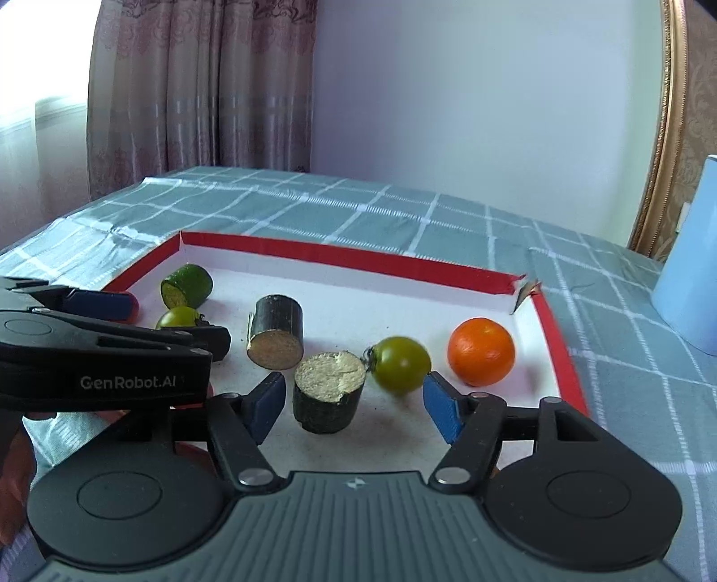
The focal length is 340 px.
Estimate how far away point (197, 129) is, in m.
0.824
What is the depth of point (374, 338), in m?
0.228
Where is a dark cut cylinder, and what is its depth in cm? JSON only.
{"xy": [274, 338], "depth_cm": 18.2}
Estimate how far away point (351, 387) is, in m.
0.153
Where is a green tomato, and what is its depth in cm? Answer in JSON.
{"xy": [399, 364], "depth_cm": 17.3}
